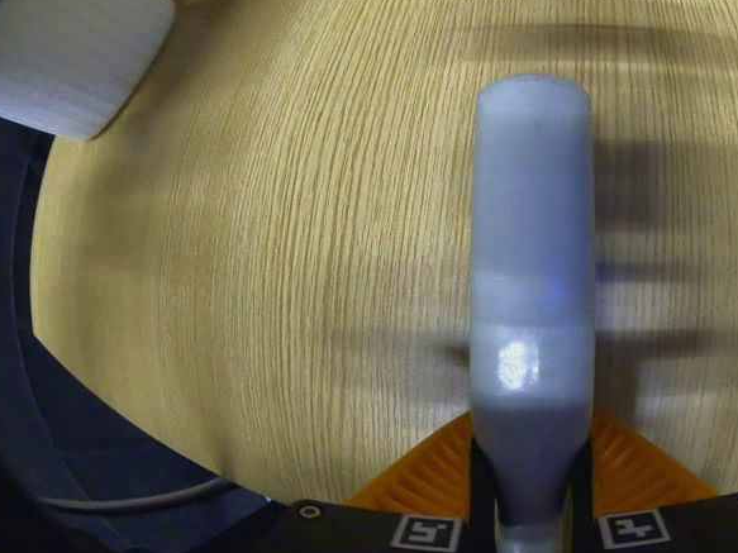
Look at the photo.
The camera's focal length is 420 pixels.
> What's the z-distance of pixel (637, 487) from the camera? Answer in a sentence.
In this image, the depth of pixel (637, 487) is roughly 7.2 cm.
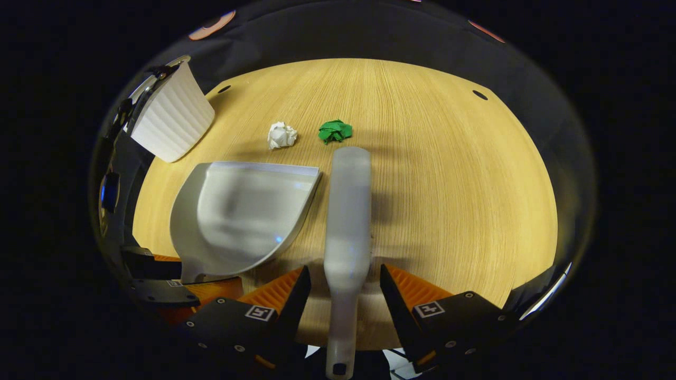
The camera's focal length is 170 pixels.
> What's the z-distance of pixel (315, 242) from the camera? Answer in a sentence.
In this image, the depth of pixel (315, 242) is roughly 16.7 cm.
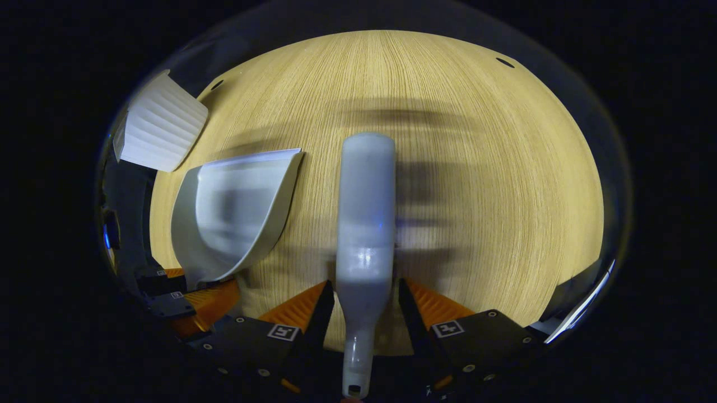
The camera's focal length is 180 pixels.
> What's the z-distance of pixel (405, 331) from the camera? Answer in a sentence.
In this image, the depth of pixel (405, 331) is roughly 12.8 cm.
